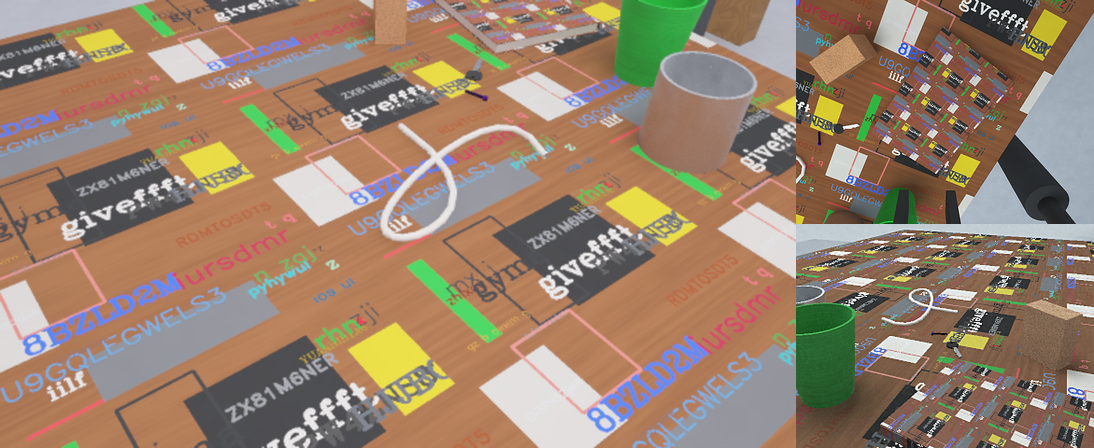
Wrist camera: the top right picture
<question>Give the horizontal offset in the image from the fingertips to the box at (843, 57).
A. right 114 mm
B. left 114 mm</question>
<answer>B</answer>
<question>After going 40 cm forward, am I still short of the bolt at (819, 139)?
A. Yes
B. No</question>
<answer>B</answer>
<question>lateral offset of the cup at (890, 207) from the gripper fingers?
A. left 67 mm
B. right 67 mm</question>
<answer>A</answer>
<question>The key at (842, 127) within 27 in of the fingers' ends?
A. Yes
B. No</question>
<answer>A</answer>
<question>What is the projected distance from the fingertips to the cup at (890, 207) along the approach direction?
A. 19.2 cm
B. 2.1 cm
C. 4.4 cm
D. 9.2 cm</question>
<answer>A</answer>
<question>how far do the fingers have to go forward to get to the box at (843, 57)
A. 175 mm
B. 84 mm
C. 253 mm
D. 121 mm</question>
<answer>A</answer>
